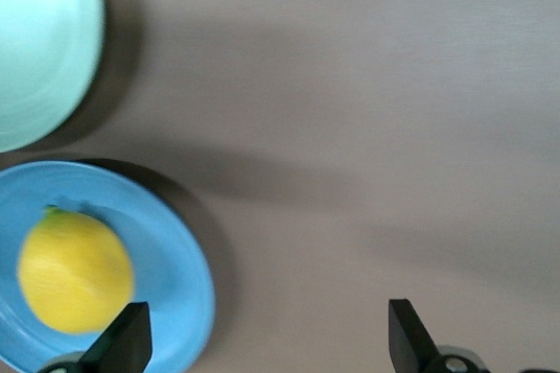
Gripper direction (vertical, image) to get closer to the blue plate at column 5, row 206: up.
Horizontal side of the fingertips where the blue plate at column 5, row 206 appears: left
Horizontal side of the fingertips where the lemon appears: left
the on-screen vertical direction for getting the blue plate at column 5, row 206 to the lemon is down
